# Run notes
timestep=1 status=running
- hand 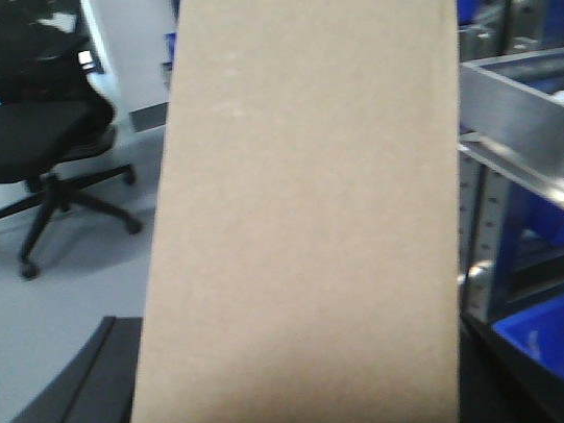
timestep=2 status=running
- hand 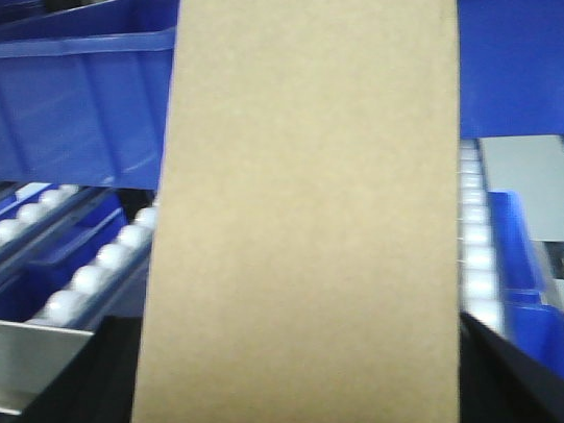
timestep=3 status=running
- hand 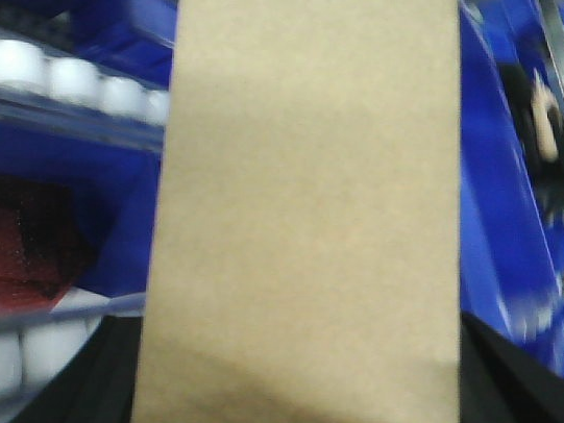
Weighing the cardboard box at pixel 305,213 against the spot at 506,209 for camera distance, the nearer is the cardboard box at pixel 305,213.
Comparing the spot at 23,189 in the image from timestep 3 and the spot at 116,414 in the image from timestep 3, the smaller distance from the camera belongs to the spot at 116,414 in the image from timestep 3.
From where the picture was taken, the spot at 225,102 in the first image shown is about 84 mm away.
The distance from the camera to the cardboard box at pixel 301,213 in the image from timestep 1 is 79 mm.
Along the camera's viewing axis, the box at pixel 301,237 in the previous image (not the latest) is 83 mm out.
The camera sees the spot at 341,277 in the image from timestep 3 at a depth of 87 mm.
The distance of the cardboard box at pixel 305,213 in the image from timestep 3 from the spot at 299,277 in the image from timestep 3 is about 11 mm.
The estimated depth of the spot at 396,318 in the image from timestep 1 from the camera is 76 mm.
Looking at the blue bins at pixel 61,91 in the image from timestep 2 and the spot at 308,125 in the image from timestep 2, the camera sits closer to the spot at 308,125 in the image from timestep 2.
